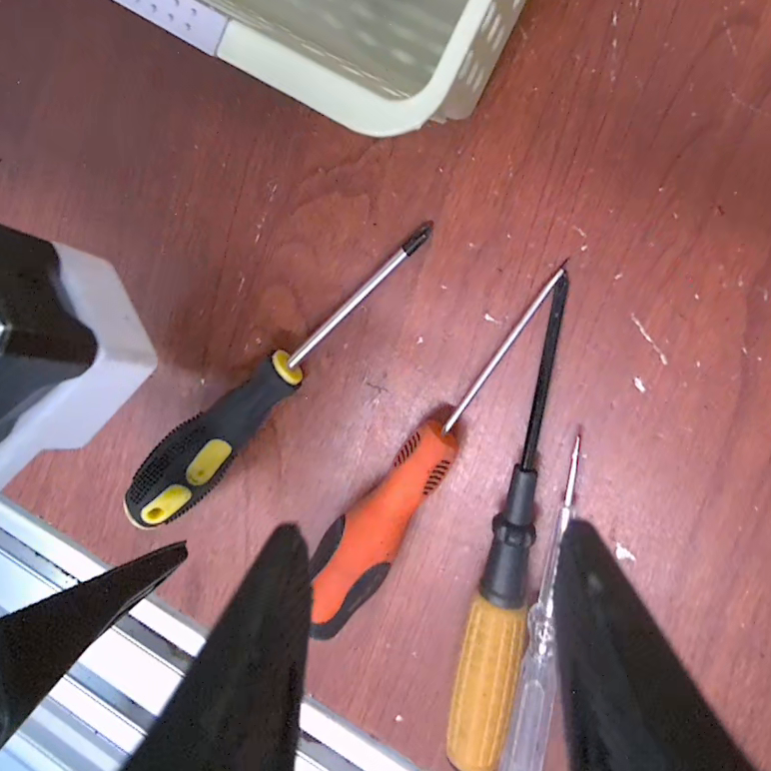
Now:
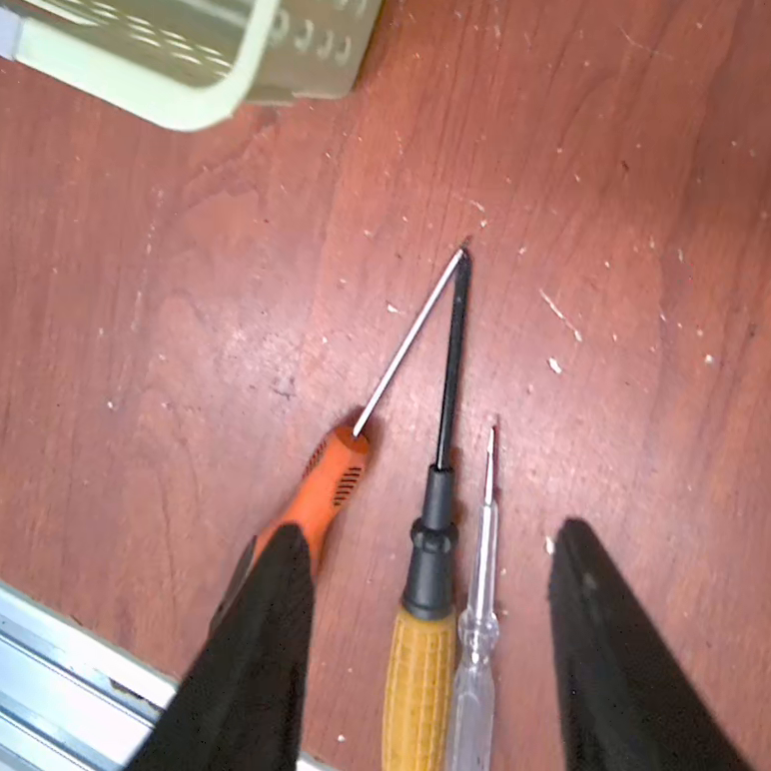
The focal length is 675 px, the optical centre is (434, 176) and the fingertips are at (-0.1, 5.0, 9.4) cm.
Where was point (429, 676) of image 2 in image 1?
[502, 661]
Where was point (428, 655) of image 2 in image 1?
[503, 641]
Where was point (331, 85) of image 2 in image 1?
[463, 107]
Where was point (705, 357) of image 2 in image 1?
out of view
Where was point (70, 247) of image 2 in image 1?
[179, 228]
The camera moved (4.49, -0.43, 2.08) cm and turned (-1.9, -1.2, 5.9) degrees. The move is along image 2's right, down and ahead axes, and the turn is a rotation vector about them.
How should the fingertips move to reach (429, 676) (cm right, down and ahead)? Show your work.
Same point in image 1: (502, 661)
Lens distortion: small
With the camera's turn undone = (502, 661) rotated by (1.9, 1.2, -5.9) degrees = (562, 619)
Parallax in x = 562 - 429 = 133 px
Pixels from centre = 562 - 434 = 128 px
Depth = (focal length * move right - pixels from centre * move ahead) / parallax = (675 * 4.49 - 128 * 2.08) / 133 = (3030.75 - 266.24) / 133 = 2764.51 / 133 = 20.8 cm
Right of the camera: about -0.1 cm
Down from the camera: about 14.5 cm
Offset = (right, down, depth) - fingertips = (-0.1, 14.5, 20.8) - (-0.1, 5.0, 9.4) = (0.0, 9.5, 11.4) cm
Between the fingers? no
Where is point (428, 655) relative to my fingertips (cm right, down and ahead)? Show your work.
Same point in image 1: (503, 641)
Lens distortion: small
With the camera's turn undone = (503, 641) rotated by (1.9, 1.2, -5.9) degrees = (561, 600)
Parallax in x = 561 - 428 = 133 px
Pixels from centre = 561 - 434 = 127 px
Depth = (focal length * move right - pixels from centre * move ahead) / parallax = (675 * 4.49 - 127 * 2.08) / 133 = (3030.75 - 264.16) / 133 = 2766.59 / 133 = 20.8 cm
Right of the camera: about -0.2 cm
Down from the camera: about 13.8 cm
Offset = (right, down, depth) - fingertips = (-0.2, 13.8, 20.8) - (-0.1, 5.0, 9.4) = (-0.1, 8.8, 11.4) cm
Between the fingers? no
